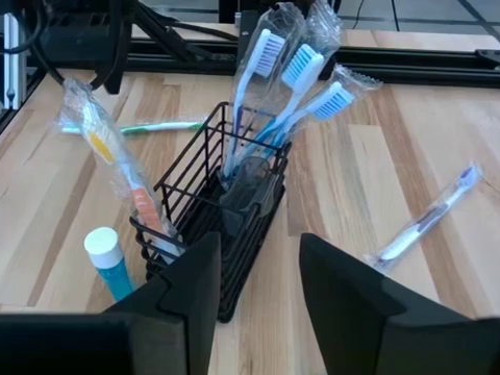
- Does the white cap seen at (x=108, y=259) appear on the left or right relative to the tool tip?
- Left
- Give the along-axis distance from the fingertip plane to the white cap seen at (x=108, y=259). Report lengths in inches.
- 4.0 inches
